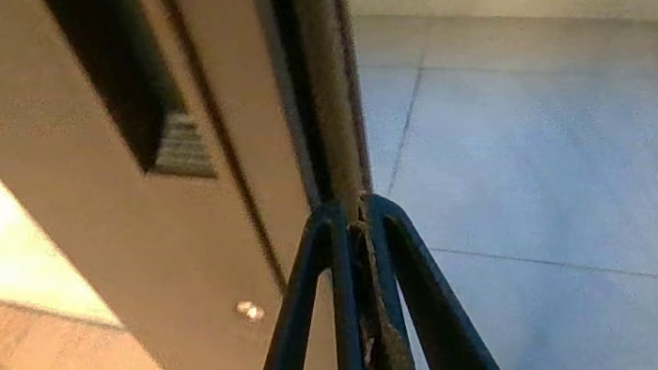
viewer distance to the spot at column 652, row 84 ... 1.423 m.
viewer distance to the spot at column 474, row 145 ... 1.407 m.
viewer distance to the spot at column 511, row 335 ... 1.115 m.
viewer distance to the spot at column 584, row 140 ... 1.363 m.
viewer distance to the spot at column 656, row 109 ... 1.380 m.
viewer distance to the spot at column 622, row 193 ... 1.264 m.
